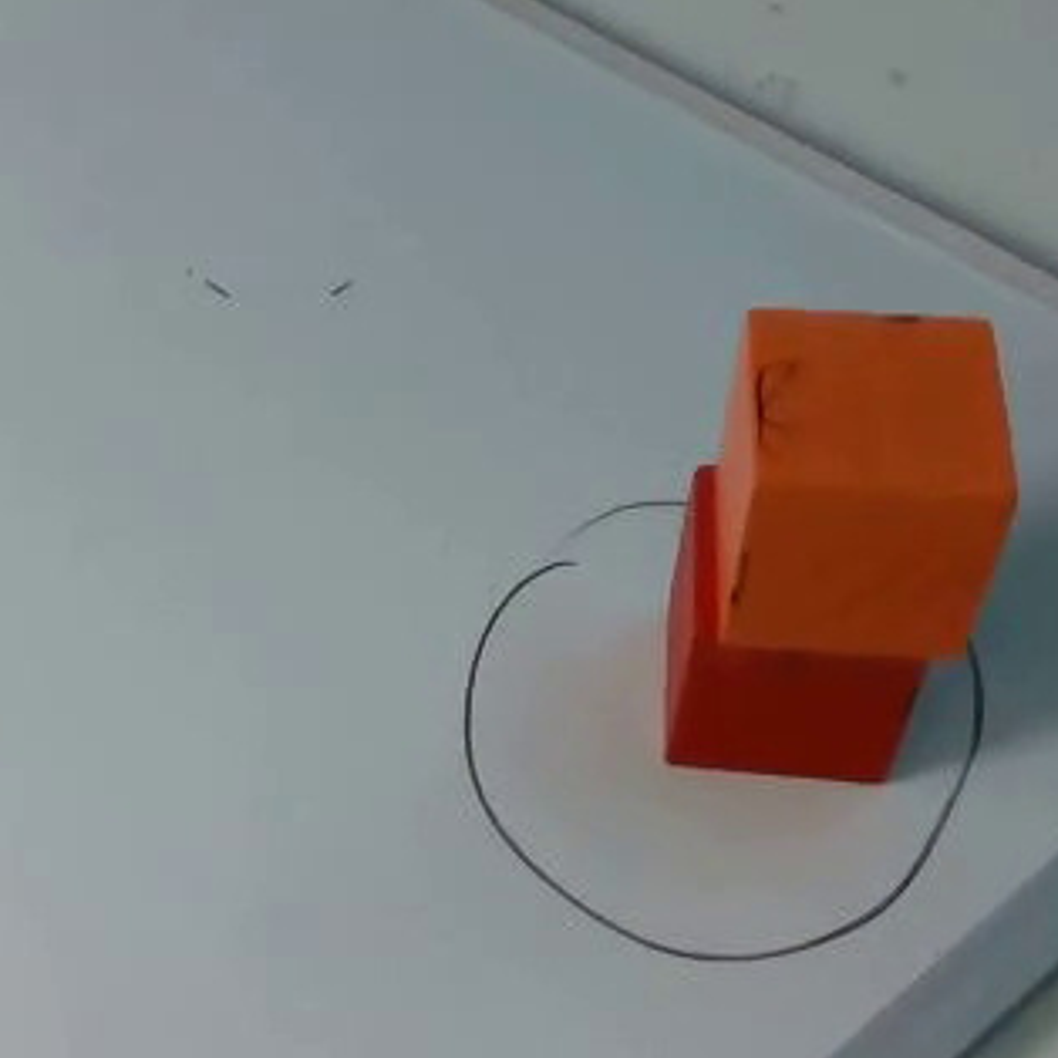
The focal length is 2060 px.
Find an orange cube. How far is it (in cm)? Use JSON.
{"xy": [867, 449], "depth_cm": 40.5}
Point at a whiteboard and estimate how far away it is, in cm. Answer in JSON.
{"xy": [8, 331], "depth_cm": 60.1}
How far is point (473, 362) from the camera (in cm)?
58.1
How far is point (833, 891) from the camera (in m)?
0.46
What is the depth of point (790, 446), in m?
0.41
